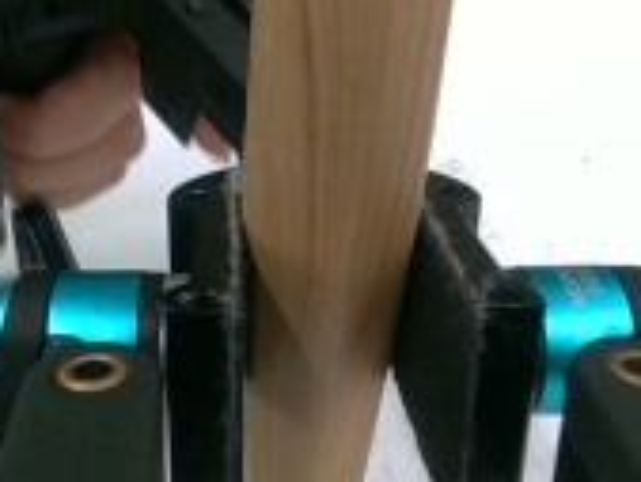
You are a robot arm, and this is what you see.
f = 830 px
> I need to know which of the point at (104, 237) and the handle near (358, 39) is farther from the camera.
point at (104, 237)
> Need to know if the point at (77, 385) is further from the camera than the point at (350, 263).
nope
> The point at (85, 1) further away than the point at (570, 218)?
nope
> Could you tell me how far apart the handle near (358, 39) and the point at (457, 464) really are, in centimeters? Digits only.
4.1
